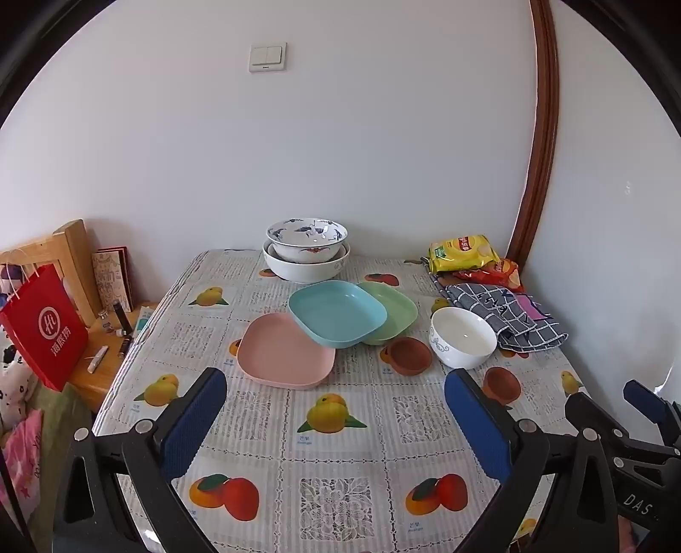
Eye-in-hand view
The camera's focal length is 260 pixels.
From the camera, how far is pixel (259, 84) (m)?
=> 0.455m
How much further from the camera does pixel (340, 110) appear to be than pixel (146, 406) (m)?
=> 0.240m
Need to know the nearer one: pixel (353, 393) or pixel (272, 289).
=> pixel (353, 393)
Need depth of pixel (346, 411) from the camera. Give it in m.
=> 0.326m
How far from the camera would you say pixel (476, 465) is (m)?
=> 0.253m
